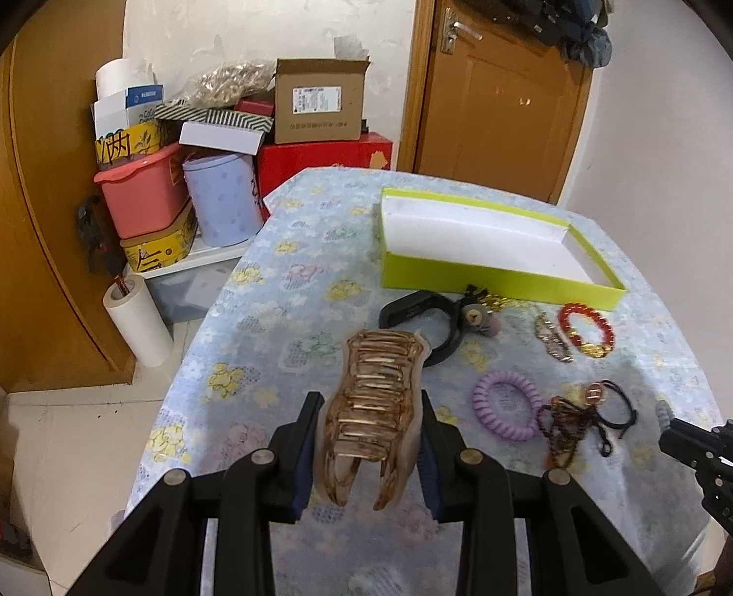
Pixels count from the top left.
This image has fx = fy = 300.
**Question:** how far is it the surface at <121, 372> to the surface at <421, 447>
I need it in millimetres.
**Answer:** 897

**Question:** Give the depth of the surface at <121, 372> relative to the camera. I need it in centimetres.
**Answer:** 61.7

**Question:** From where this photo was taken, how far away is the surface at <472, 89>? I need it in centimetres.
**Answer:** 83.3

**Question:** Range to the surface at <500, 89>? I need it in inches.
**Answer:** 33.2

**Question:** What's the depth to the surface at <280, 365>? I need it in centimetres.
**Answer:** 18.5

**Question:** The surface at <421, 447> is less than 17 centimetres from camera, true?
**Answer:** yes

